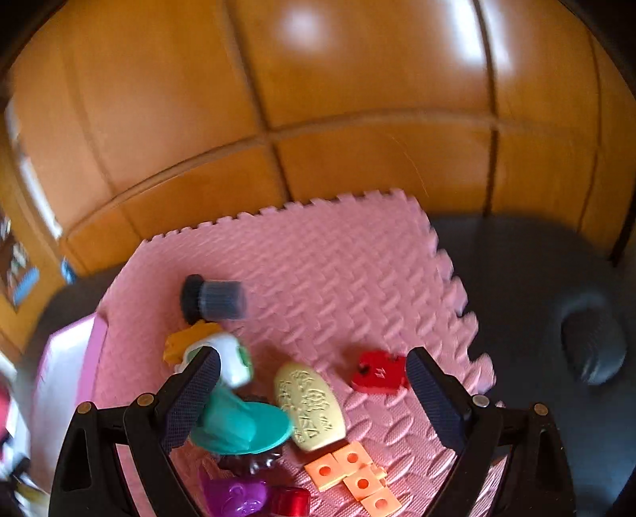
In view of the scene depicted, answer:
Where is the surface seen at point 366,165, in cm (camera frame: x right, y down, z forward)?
(7.8, -15.2, 37.5)

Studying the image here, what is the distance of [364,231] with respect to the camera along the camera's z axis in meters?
0.327

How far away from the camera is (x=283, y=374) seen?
170 millimetres

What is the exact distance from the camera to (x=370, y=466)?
11.1cm

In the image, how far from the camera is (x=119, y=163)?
355 mm

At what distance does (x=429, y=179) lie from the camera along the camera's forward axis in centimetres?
37.8

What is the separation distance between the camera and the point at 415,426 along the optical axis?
0.458 ft

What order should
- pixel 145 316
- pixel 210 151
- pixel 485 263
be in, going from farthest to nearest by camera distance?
pixel 210 151 > pixel 145 316 > pixel 485 263

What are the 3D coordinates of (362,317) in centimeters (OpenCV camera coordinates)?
(4.3, 5.5, 22.6)

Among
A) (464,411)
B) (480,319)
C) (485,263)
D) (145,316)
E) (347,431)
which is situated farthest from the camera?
(145,316)

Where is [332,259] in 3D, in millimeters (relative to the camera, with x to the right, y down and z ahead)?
(18, 1, 296)

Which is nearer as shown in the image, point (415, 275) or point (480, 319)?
point (480, 319)

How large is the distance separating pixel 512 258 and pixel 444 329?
165 mm

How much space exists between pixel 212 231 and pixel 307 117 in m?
0.253

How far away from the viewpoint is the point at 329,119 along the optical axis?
0.331 metres

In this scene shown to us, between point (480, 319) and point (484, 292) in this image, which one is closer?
point (480, 319)

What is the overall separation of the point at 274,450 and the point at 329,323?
0.423 feet

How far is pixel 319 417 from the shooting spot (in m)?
0.138

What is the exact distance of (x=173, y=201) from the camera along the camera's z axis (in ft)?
1.390

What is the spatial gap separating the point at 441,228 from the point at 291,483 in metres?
0.348

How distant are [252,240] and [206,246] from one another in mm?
87

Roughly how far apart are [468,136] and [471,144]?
1.6 centimetres
